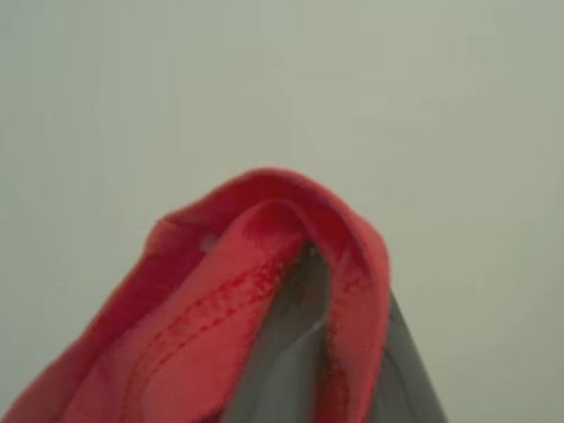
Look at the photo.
How far from the camera would you say the point at (89, 69) is? Reply in plain English.
Answer: The depth is 436 mm.
Please tell me the depth of the point at (490, 309) as seen from the camera. Reply in plain English.
Answer: Depth: 489 mm.
Kindly provide the distance between the point at (89, 69) and the point at (102, 163). Reply in plain English.
Answer: Best guess: 81 mm.
is the point at (40, 112) closer than 1000 mm to the camera
(Y/N)
Answer: Y
How far away from the viewer does the point at (544, 174) sit? Reply in plain English.
Answer: About 462 mm.
Tell me the distance from the camera to the point at (102, 163). Reply in plain English.
Answer: Depth: 454 mm.
